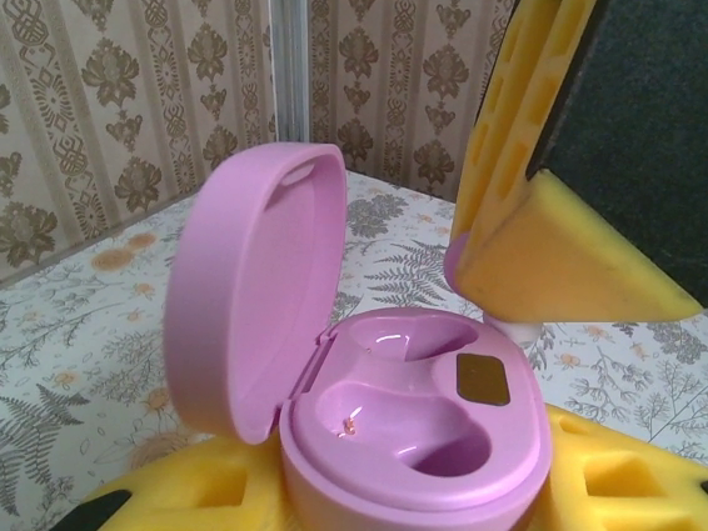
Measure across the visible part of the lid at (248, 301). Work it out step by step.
Actual span ~ 3.9 cm
Edges: (215, 434), (288, 143)
Apparent span = sqrt((288 - 215)**2 + (434 - 143)**2) = 300 px
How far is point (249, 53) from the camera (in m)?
0.712
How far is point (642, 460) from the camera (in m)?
0.066
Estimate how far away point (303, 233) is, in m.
0.095
